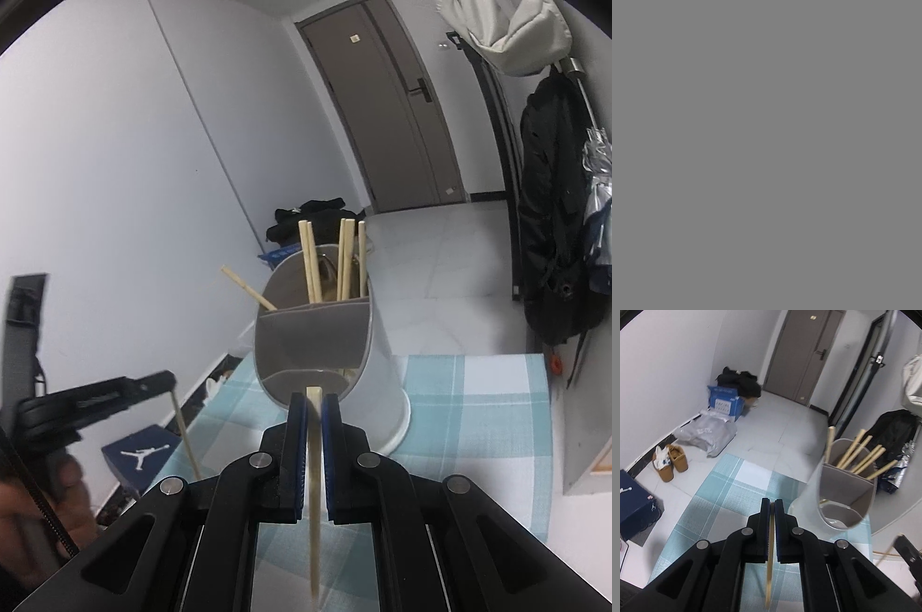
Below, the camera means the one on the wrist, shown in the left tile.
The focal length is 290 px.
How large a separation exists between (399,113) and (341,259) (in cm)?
235.6

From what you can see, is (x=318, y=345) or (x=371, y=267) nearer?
(x=318, y=345)

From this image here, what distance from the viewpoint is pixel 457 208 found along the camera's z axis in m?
1.95

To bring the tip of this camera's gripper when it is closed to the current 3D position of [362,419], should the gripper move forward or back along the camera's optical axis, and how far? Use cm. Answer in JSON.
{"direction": "forward", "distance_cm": 8.2}

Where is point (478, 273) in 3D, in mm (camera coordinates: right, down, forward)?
(786, -160, 1159)

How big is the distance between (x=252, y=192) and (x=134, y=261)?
0.74 metres

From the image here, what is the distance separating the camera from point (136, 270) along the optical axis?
0.92m

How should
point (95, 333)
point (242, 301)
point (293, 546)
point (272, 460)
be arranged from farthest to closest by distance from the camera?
point (242, 301)
point (95, 333)
point (293, 546)
point (272, 460)

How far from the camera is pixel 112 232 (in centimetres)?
83.8

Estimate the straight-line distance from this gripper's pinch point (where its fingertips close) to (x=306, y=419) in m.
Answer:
0.02

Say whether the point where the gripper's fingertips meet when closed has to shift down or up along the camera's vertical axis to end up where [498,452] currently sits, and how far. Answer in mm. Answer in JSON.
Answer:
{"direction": "down", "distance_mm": 81}

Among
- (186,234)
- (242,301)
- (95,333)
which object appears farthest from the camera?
(242,301)

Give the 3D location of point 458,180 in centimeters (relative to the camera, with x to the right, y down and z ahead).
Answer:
(121.9, -104.3, 198.1)

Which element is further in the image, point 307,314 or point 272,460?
point 307,314

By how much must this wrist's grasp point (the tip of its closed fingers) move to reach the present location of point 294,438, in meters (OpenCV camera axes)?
(-0.009, -0.003, -0.039)

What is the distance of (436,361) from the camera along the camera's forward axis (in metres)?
0.32

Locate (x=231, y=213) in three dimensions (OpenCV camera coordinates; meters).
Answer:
(-0.354, -0.439, 1.294)

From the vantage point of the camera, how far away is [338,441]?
85 mm

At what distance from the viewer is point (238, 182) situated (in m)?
1.34

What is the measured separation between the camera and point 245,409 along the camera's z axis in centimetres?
37.5

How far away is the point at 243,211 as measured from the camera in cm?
136.3

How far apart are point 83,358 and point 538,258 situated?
3.925ft

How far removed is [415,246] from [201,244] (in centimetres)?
119.6

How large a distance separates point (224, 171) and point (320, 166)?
0.94m

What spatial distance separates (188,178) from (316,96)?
163.0cm

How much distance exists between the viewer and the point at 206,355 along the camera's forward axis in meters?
1.16

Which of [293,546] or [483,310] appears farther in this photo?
[483,310]
